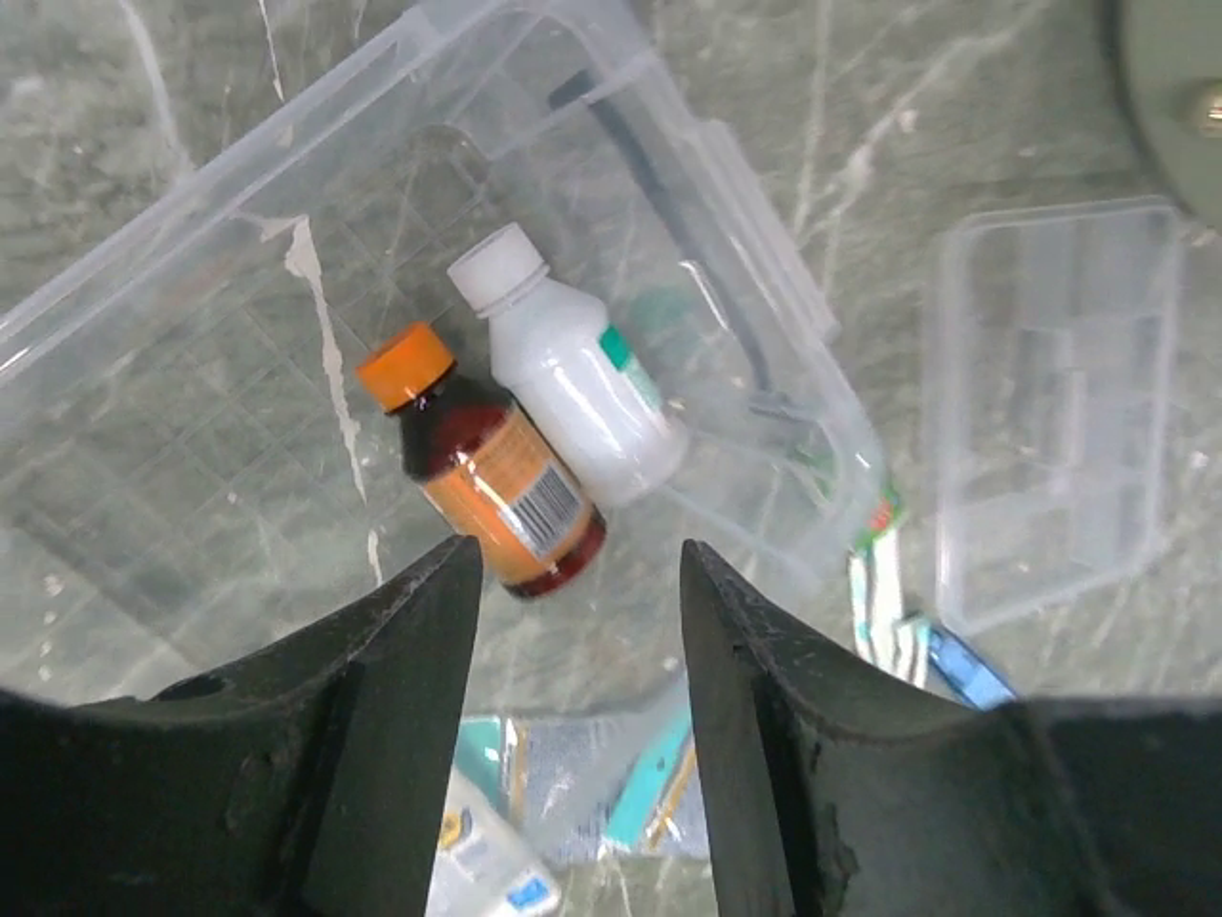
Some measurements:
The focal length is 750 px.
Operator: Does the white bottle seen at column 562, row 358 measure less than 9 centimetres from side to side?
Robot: yes
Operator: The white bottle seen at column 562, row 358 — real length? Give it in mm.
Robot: roughly 100 millimetres
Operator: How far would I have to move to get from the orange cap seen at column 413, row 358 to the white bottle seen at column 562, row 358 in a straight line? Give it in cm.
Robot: roughly 4.7 centimetres
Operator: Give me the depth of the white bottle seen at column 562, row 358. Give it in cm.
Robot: roughly 24.5 centimetres
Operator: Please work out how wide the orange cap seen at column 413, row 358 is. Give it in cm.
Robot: roughly 1.7 centimetres
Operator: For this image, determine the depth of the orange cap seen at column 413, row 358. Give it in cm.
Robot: roughly 23.5 centimetres
